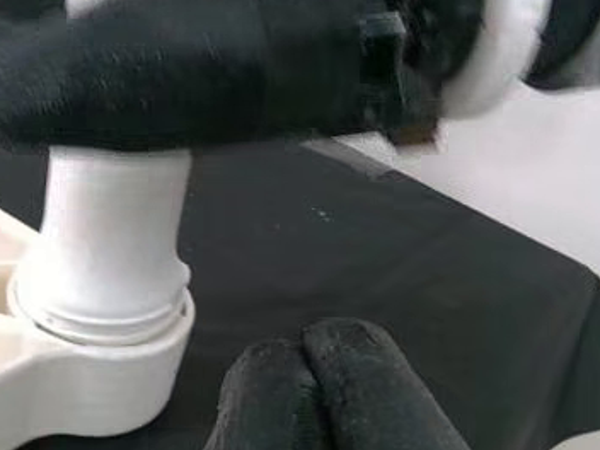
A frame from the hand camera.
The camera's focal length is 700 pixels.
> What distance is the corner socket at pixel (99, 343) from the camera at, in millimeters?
about 180 millimeters
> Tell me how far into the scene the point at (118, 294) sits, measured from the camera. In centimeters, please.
about 17.8 centimeters
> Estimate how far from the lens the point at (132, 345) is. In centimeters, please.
about 18.5 centimeters
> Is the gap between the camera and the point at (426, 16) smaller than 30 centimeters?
yes
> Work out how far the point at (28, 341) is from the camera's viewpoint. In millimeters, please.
about 174 millimeters
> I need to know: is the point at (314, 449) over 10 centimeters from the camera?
no
